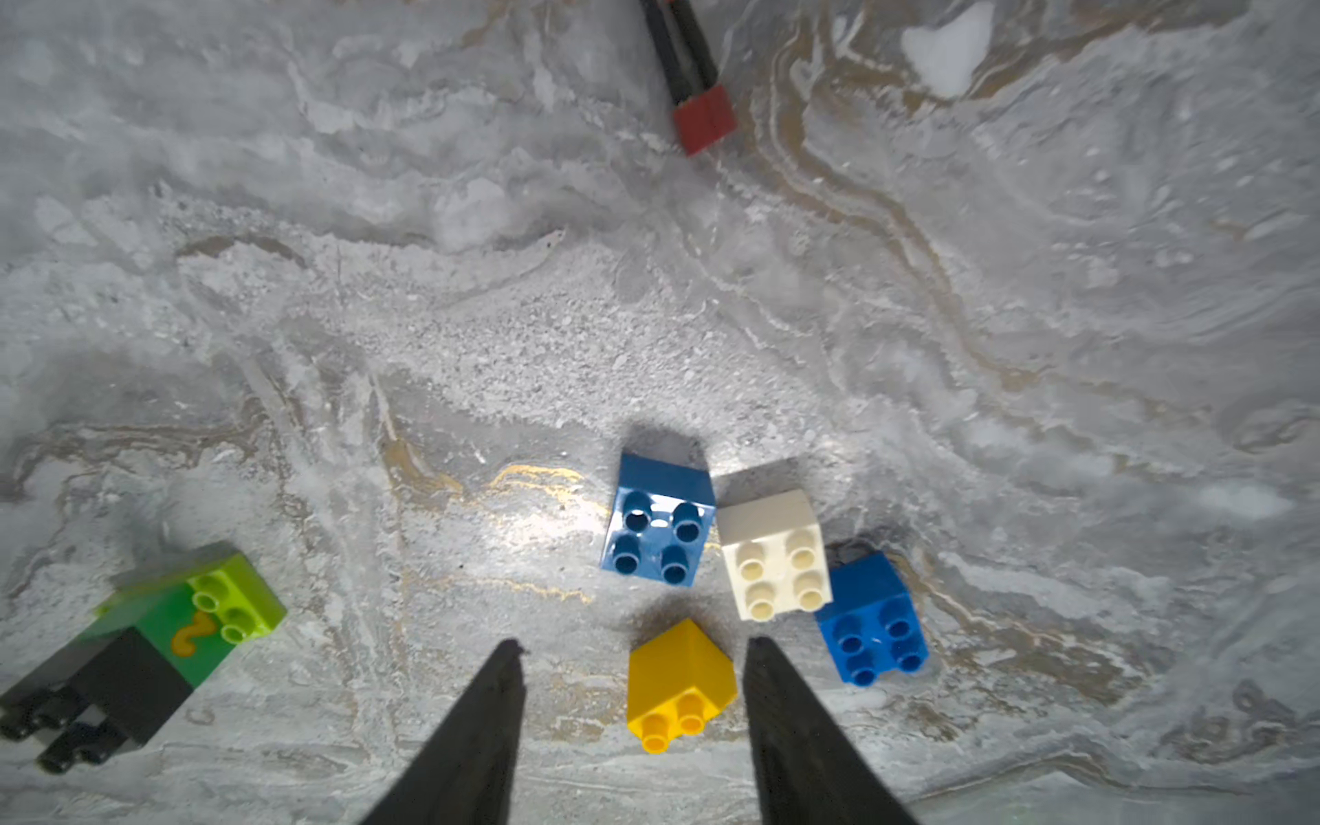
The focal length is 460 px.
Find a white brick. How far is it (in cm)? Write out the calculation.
Position in the image: (775, 555)
Edges: (727, 570), (824, 545)
Size in the image = sqrt((824 - 727)^2 + (570 - 545)^2) = 100 px
Actual size: about 3.2 cm
Depth = focal length * actual size / size in the image = 460 * 3.2 / 100 = 14.7 cm
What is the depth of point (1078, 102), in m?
0.121
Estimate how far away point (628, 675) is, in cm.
18.7
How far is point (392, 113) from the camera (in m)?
0.125
